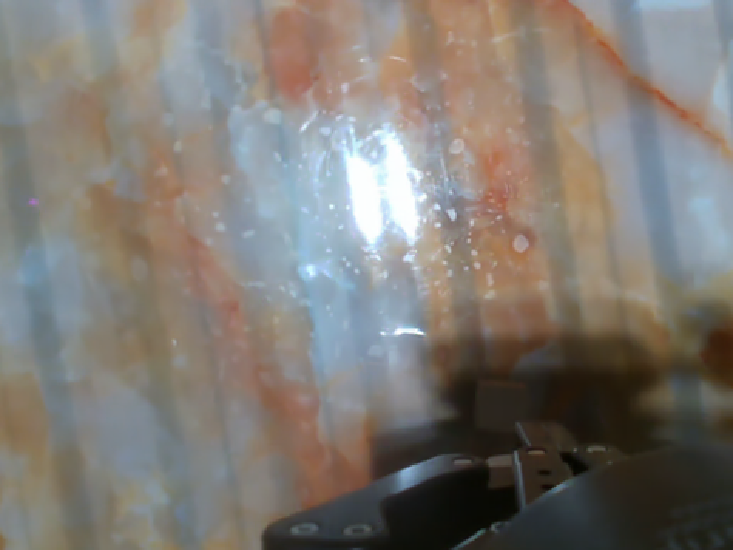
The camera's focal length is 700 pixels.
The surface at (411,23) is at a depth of 305 mm.
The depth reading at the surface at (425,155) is 305 mm.
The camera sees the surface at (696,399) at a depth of 300 mm.
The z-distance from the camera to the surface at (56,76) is 315 mm.
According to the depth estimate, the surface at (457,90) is 304 mm from the camera.
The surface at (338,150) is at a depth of 308 mm.
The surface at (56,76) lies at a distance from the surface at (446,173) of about 173 mm.
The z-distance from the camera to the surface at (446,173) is 305 mm.
